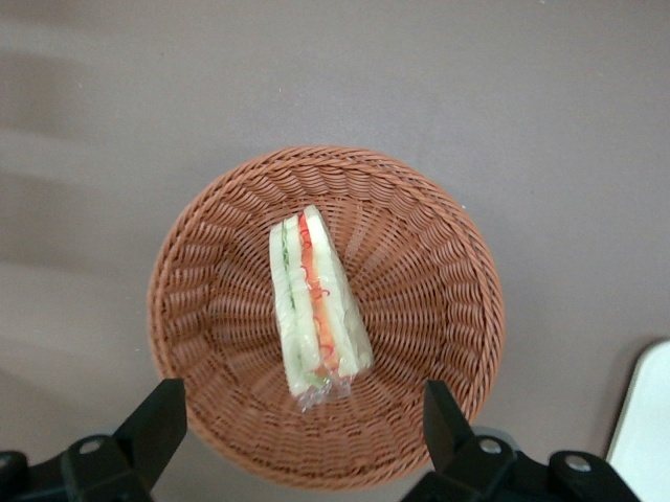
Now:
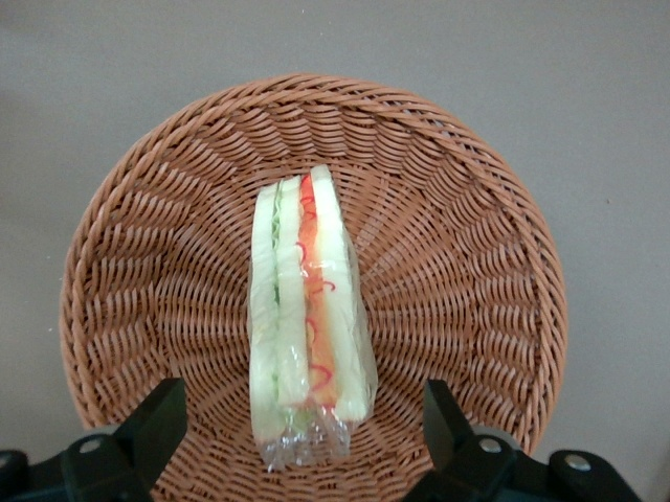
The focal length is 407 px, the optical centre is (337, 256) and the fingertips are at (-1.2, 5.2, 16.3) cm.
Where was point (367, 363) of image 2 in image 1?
[358, 339]
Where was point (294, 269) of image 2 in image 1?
[302, 284]
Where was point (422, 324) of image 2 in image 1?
[403, 306]
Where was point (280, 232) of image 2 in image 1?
[288, 259]
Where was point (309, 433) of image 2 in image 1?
[323, 386]
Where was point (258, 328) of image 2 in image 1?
[284, 327]
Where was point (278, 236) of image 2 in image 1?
[288, 262]
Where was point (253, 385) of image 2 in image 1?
[286, 362]
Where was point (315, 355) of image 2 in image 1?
[322, 339]
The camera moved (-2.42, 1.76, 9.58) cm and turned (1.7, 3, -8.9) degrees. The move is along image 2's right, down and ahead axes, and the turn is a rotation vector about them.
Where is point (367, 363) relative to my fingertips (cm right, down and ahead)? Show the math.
Match in image 1: (358, 339)
Lens distortion: small
With the camera's turn undone = (358, 339) rotated by (-1.7, -3, 8.9) degrees = (323, 352)
Parallax in x = 323 - 367 = -44 px
Pixels from centre = 323 - 337 = -14 px
Depth = (focal length * move right - pixels from centre * move ahead) / parallax = (407 * (-2.42) - (-14) * 9.58) / (-44) = (-984.94 - (-134.12)) / (-44) = -850.82 / (-44) = 19.3 cm
Right of the camera = (x - centre x) * depth / focal length = (367 - 337) * 19.3 / 407 = 1.4 cm
Down from the camera = (y - centre y) * depth / focal length = (363 - 256) * 19.3 / 407 = 5.1 cm
From the fingertips = (right, down, depth) - fingertips = (1.4, 5.1, 19.3) - (-1.2, 5.2, 16.3) = (2.6, -0.1, 3.0) cm
Between the fingers? no
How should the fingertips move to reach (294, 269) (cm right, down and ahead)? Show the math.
Match in image 1: (302, 284)
Lens distortion: small
With the camera's turn undone = (302, 284) rotated by (-1.7, -3, 8.9) degrees = (275, 289)
Parallax in y = 289 - 269 = 20 px
Pixels from centre = 289 - 256 = 33 px
Depth = (focal length * move down - pixels from centre * move ahead) / parallax = (407 * 1.76 - 33 * 9.58) / 20 = (716.32 - 316.14) / 20 = 400.18 / 20 = 20.0 cm
Right of the camera = (x - centre x) * depth / focal length = (294 - 337) * 20.0 / 407 = -2.1 cm
Down from the camera = (y - centre y) * depth / focal length = (269 - 256) * 20.0 / 407 = 0.6 cm
From the fingertips = (right, down, depth) - fingertips = (-2.1, 0.6, 20.0) - (-1.2, 5.2, 16.3) = (-0.9, -4.6, 3.7) cm
Between the fingers? no
